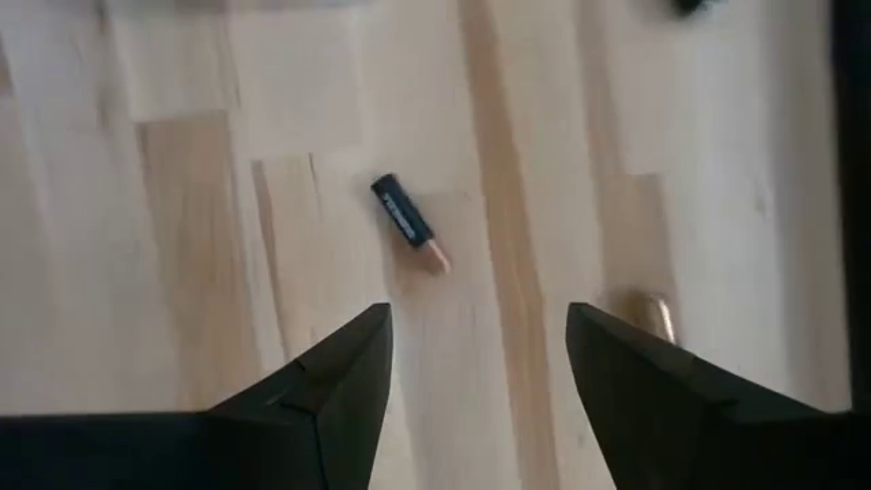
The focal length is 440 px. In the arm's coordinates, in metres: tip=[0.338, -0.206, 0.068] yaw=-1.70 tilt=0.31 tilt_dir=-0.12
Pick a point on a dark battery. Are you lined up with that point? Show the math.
Dark battery: pixel (410, 223)
Going straight down, the gripper lands at: (470, 281)
Error right in the picture: about -0.024 m
Error up in the picture: about 0.024 m
Picture right, in the arm's axes = (cos(yaw), sin(yaw)) = (cos(-1.70), sin(-1.70)) = (-0.129, -0.992)
Picture up, in the arm's axes = (-sin(yaw), cos(yaw)) = (0.992, -0.129)
Move = error right * picture right + error up * picture up = -0.024 * (-0.129, -0.992) + 0.024 * (0.992, -0.129) = (0.027, 0.021) m
Target = tip + move = (0.338, -0.206) + (0.027, 0.021) = (0.365, -0.185) m
Distance to move = sqrt(0.027^2 + 0.021^2) = 0.034 m
Lined up (within 0.02 m)? 0.034 >= 0.02, so no
